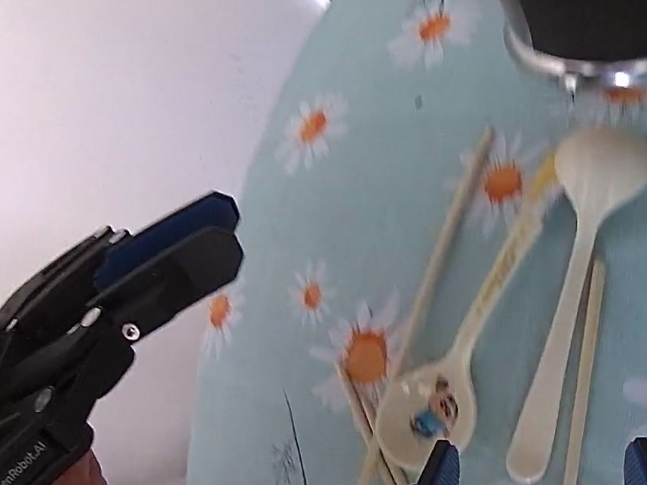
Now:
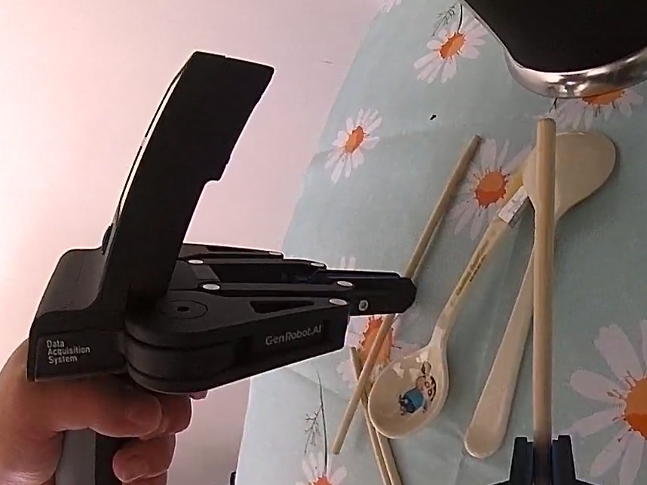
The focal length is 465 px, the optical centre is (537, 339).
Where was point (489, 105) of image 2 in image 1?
[490, 94]
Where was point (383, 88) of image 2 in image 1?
[348, 71]
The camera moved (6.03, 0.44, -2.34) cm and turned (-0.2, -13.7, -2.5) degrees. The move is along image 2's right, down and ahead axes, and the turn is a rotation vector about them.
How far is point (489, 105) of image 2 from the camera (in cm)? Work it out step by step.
Same point in image 1: (490, 94)
Lens distortion: too large to triangulate
Estimated depth ≈ 23.7 cm
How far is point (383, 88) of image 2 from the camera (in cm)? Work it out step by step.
Same point in image 1: (348, 71)
Lens distortion: too large to triangulate
Estimated depth ≈ 29.4 cm
